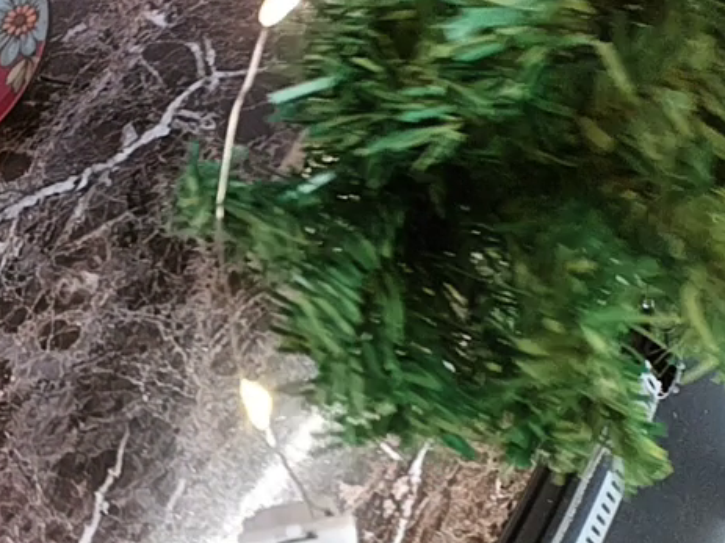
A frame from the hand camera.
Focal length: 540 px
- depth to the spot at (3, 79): 20.2 cm
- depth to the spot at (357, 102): 10.0 cm
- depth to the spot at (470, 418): 11.6 cm
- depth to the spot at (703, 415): 52.2 cm
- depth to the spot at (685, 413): 49.3 cm
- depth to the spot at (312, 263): 11.3 cm
